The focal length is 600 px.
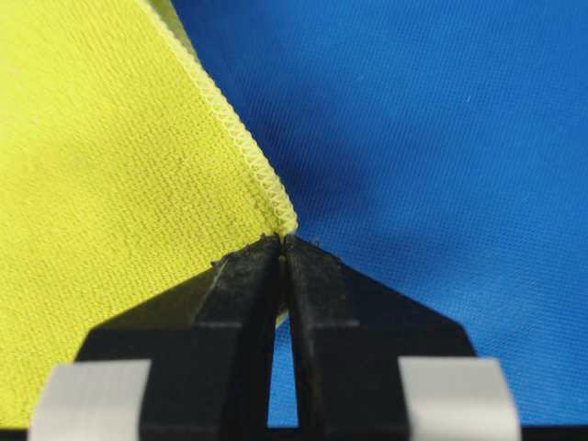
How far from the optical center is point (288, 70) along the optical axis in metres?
0.20

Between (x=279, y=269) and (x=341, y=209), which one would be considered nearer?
(x=279, y=269)

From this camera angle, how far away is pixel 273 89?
203 millimetres

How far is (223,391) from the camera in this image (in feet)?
0.25

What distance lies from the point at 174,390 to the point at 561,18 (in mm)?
194

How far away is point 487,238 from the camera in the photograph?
20.3cm

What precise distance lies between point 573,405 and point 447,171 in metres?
0.09

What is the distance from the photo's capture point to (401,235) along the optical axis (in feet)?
0.66

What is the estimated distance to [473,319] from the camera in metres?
0.20

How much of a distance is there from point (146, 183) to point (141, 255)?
2.1 cm

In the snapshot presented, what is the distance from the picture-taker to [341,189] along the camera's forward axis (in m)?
0.20

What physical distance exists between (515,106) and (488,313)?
0.07m

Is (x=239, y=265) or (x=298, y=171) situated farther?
(x=298, y=171)

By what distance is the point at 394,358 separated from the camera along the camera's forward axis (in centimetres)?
7.9

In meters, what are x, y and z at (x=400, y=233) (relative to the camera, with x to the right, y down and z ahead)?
(0.037, 0.002, 0.202)

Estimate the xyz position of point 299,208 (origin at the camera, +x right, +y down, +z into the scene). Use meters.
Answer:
(0.003, -0.007, 0.199)

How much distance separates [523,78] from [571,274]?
0.225ft

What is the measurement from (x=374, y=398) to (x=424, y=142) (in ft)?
0.47

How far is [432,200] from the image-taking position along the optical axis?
204 mm

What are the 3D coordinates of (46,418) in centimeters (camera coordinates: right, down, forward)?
(-2.8, 2.2, 6.9)

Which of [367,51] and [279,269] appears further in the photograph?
[367,51]
